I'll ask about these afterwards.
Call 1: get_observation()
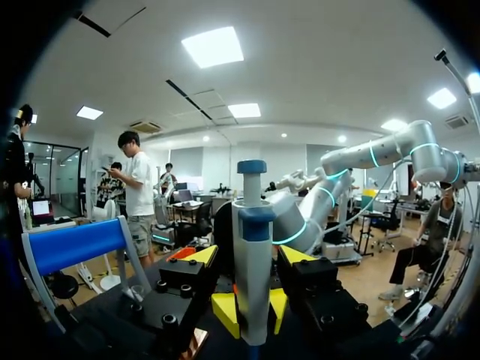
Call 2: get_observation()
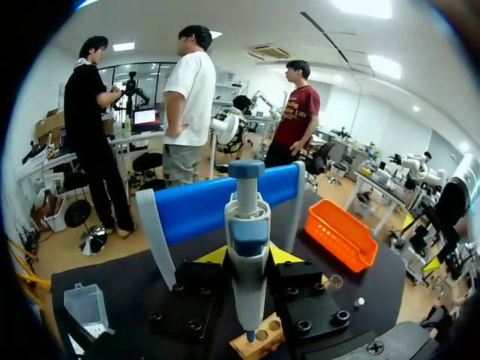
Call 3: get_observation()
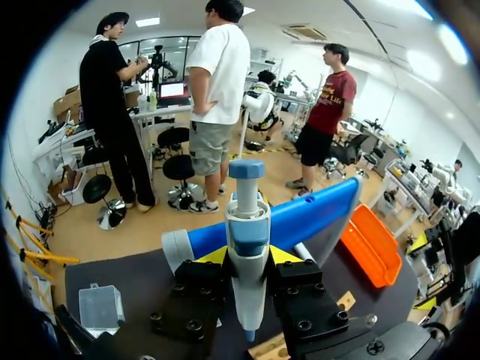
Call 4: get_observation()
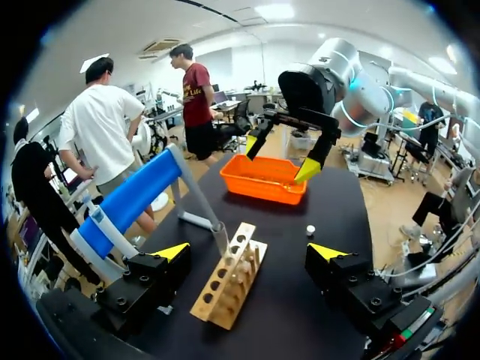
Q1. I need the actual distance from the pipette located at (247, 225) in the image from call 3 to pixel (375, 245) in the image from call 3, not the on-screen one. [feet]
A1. 2.0 ft.

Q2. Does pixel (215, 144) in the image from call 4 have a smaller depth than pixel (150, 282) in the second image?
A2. No.

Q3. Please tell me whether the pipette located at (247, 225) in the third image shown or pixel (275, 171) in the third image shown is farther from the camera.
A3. Pixel (275, 171) in the third image shown.

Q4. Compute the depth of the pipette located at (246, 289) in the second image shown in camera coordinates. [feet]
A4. 0.3 ft.

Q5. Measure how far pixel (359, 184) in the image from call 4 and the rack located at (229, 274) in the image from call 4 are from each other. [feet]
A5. 2.1 ft.

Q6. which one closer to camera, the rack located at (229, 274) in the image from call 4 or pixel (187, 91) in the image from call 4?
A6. The rack located at (229, 274) in the image from call 4.

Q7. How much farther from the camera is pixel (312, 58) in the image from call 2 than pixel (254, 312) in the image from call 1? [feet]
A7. 8.6 ft.

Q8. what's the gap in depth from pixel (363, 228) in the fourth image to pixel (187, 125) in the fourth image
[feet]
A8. 3.4 ft.

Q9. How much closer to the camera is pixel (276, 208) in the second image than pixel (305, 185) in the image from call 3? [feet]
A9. 3.5 ft.

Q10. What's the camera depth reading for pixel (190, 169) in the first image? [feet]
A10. 18.6 ft.

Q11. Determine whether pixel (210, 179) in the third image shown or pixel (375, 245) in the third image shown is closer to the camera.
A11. Pixel (375, 245) in the third image shown.

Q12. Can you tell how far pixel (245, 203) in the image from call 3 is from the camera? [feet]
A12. 0.3 ft.

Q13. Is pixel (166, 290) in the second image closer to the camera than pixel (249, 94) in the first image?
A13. Yes.

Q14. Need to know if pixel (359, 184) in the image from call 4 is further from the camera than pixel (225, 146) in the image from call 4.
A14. No.

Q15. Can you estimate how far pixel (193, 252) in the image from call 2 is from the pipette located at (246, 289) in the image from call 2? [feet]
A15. 1.1 ft.

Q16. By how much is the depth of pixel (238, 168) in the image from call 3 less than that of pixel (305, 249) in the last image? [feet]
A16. 1.0 ft.

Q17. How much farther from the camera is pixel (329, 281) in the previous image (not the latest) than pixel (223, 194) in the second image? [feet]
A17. 0.4 ft.

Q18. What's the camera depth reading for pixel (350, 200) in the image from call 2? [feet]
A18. 5.3 ft.

